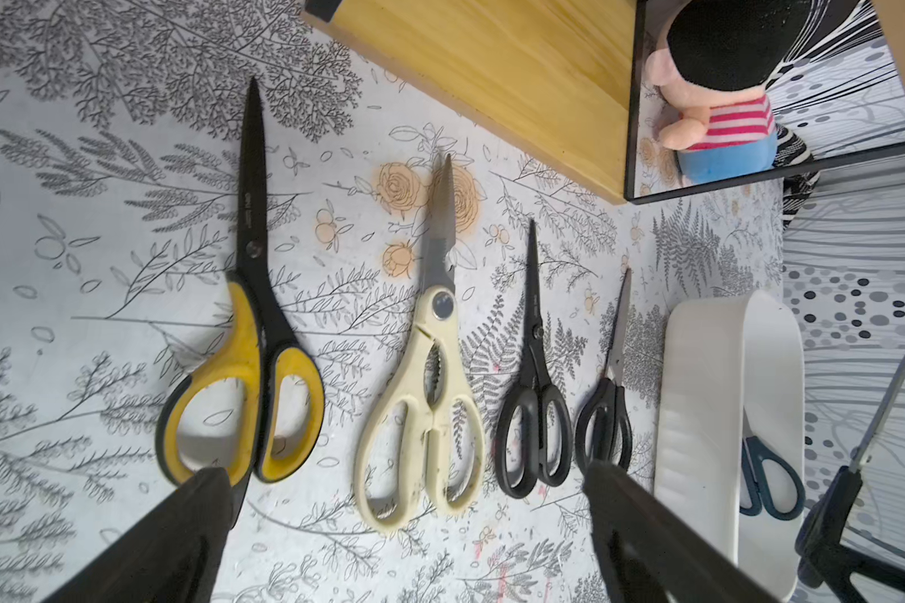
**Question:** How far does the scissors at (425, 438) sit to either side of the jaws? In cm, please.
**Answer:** right: 1.5 centimetres

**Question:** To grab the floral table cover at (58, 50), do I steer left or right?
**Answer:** left

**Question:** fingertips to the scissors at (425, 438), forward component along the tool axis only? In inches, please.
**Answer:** 3.6 inches

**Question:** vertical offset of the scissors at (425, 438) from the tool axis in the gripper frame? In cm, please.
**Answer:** down: 9.5 centimetres

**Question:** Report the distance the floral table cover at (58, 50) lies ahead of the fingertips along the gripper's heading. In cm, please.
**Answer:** 9.8 centimetres

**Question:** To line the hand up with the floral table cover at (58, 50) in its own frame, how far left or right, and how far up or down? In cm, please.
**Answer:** left: 12.6 centimetres and up: 9.0 centimetres

